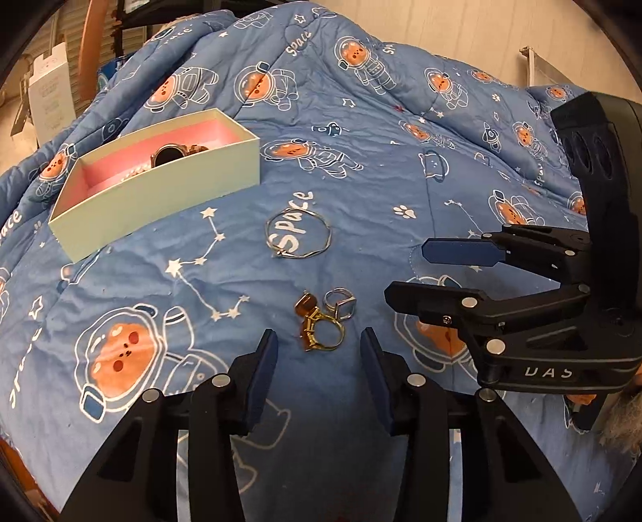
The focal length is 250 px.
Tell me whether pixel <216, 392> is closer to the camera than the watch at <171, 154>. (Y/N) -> Y
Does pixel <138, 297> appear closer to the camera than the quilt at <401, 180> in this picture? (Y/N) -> Y
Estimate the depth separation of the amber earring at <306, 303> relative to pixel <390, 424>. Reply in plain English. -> Compared with pixel <390, 424>, the amber earring at <306, 303> is farther from the lens by 7.5cm.
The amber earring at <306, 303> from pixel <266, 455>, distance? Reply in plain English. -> The real-world distance between the amber earring at <306, 303> and pixel <266, 455> is approximately 8.4cm.
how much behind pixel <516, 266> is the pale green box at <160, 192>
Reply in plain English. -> The pale green box at <160, 192> is farther from the camera than pixel <516, 266> by 3.9cm.
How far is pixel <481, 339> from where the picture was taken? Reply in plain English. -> The distance between the lens and pixel <481, 339> is 7.7cm.
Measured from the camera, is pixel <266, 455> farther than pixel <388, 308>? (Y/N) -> N
